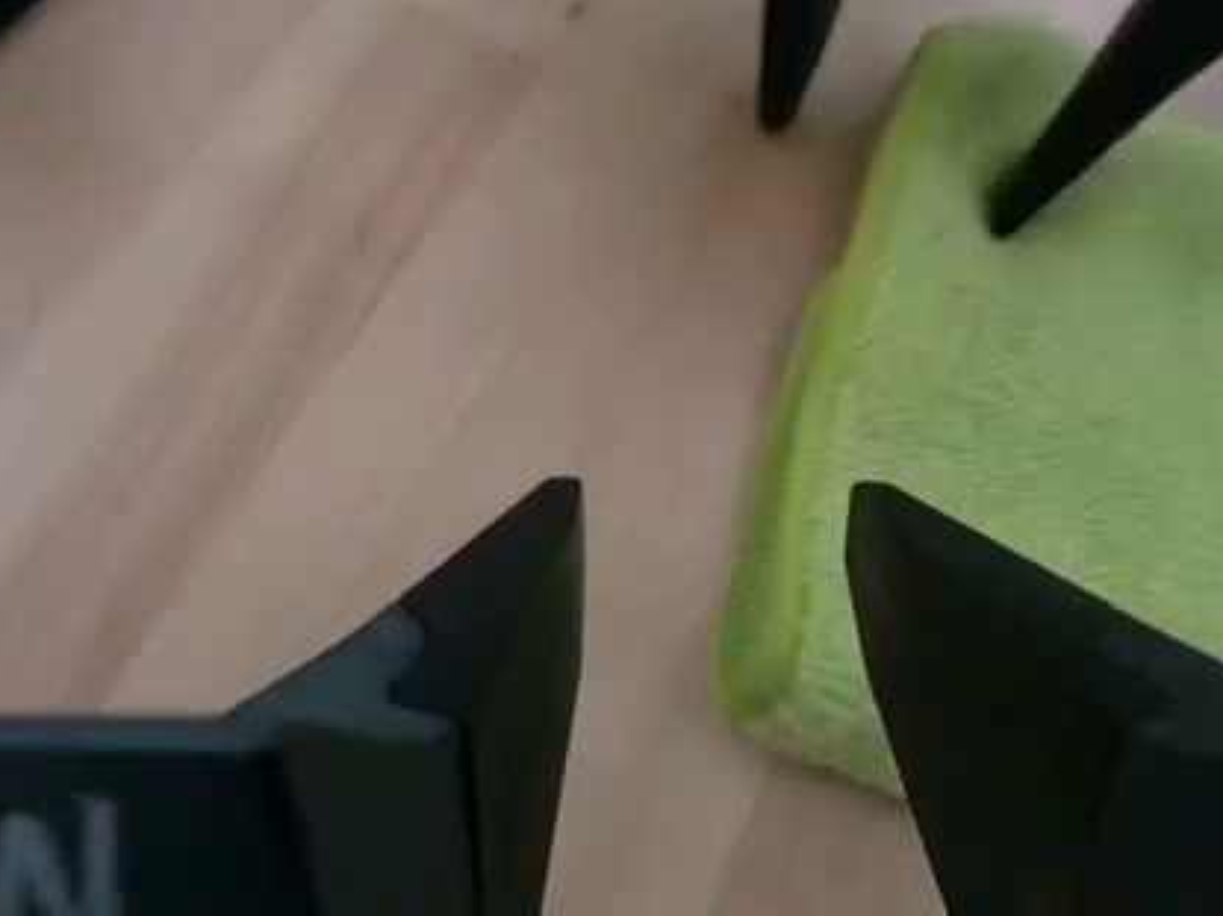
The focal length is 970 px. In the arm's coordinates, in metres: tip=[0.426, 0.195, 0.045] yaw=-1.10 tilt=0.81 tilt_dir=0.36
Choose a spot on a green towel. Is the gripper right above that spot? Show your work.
Green towel: pixel (1206, 387)
Spot straight below the gripper: (646, 641)
Error right in the picture ≈ 0.109 m
Error up in the picture ≈ 0.050 m
Picture right, in the arm's axes = (cos(yaw), sin(yaw)) = (cos(-1.10), sin(-1.10)) = (0.454, -0.891)
Picture up, in the arm's axes = (-sin(yaw), cos(yaw)) = (0.891, 0.454)
Move = error right × picture right + error up × picture up = 0.109 × (0.454, -0.891) + 0.050 × (0.891, 0.454) = (0.094, -0.074) m
New position = tip + move = (0.426, 0.195) + (0.094, -0.074) = (0.520, 0.121) m
Length of the move = √(0.094² + (-0.074)²) = 0.120 m
Lined up (within 0.02 m)? 0.120 ≥ 0.02, so no
